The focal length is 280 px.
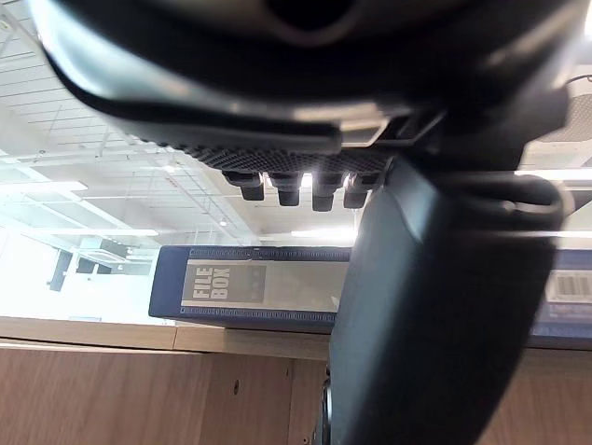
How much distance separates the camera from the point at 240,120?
5.1 centimetres

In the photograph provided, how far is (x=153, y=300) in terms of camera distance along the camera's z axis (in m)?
0.16

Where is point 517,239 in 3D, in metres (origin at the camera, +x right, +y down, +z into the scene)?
(0.031, 0.002, 0.038)

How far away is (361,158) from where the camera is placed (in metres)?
0.06

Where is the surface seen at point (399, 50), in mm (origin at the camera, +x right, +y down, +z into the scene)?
(15, -24, 40)

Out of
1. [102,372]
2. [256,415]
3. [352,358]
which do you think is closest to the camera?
[352,358]

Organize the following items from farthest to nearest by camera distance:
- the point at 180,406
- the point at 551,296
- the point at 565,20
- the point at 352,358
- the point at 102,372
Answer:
the point at 180,406 > the point at 102,372 > the point at 551,296 > the point at 352,358 > the point at 565,20

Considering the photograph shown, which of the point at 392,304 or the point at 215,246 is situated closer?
the point at 392,304

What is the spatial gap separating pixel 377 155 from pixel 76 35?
54 millimetres

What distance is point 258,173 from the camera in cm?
10.2

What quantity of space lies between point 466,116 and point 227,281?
135mm

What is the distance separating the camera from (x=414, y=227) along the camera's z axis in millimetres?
44

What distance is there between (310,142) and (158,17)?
0.03 m

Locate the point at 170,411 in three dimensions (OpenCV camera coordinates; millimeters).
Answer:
(-85, 128, 187)

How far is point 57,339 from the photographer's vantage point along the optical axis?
221 mm

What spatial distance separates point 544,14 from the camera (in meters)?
0.04

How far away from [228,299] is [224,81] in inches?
4.89

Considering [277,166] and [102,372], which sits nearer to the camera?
[277,166]

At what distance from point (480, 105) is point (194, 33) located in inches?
1.72

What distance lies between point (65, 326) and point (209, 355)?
0.378ft

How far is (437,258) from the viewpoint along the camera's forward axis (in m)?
0.04

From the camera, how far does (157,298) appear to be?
158 mm

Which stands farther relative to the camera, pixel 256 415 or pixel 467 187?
pixel 256 415
